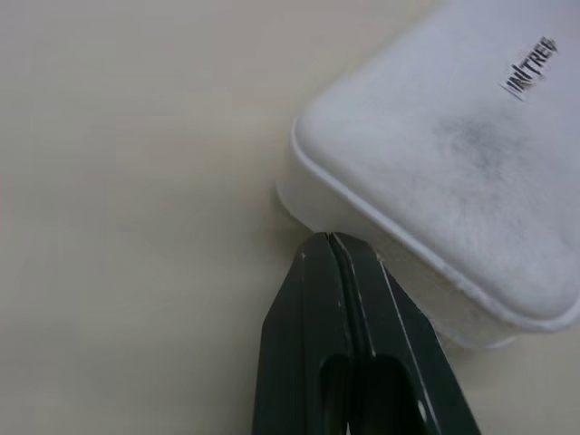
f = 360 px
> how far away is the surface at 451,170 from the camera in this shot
Approx. 9 cm.
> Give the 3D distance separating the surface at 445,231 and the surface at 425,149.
Approx. 2 cm.
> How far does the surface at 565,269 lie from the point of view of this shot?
Approx. 8 cm.
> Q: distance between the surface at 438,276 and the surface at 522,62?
Approx. 8 cm.
